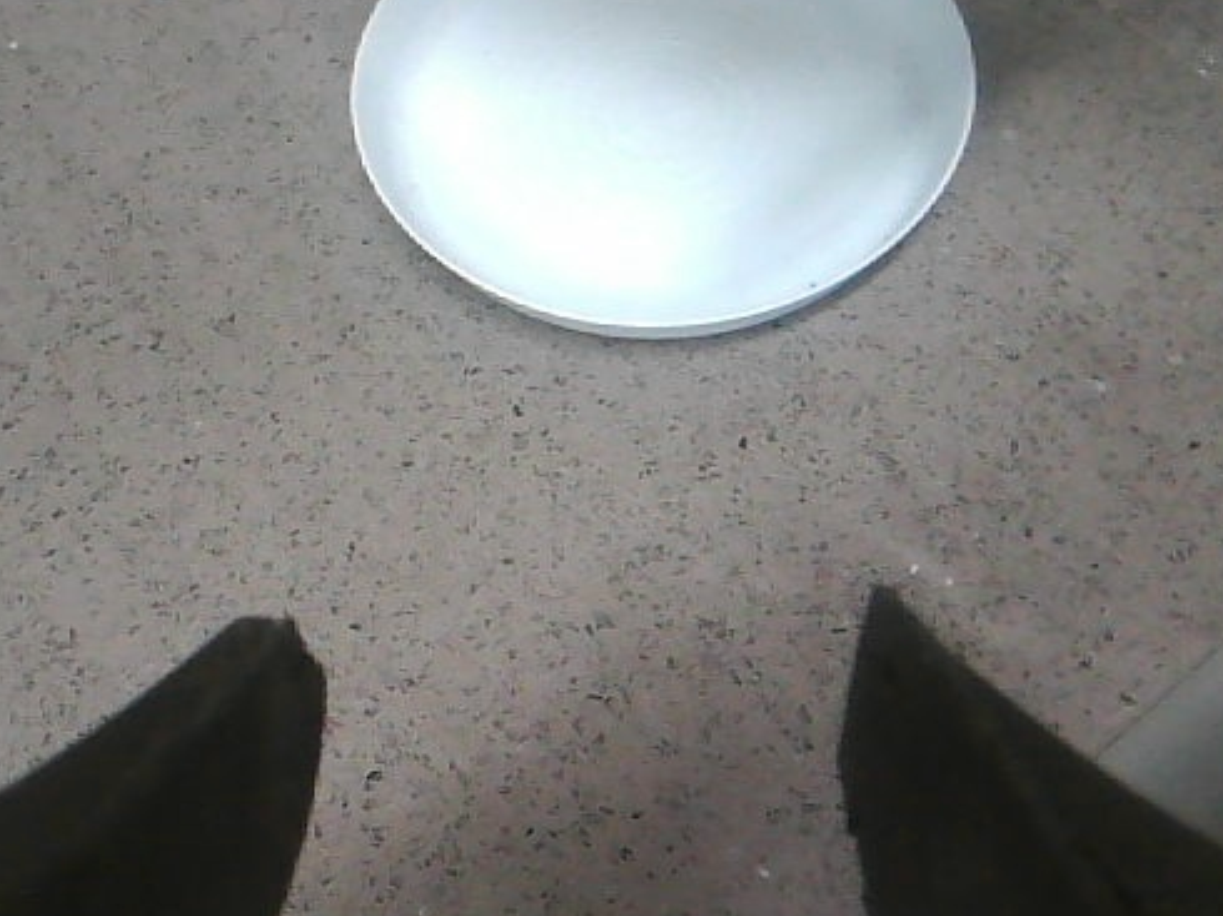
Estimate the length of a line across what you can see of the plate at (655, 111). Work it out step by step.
Physical size ≈ 18.0 cm
Edges: (353, 111), (972, 111)
Size in the image = 972 - 353 = 619 px
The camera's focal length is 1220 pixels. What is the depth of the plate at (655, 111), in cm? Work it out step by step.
Distance = focal length × physical size / size in the image = 1220 × 18.0 / 619 = 35.5 cm
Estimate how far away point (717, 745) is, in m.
0.288
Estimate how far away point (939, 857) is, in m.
0.097
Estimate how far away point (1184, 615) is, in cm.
29.7
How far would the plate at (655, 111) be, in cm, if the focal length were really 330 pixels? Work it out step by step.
Distance = focal length × physical size / size in the image = 330 × 18.0 / 619 = 9.6 cm
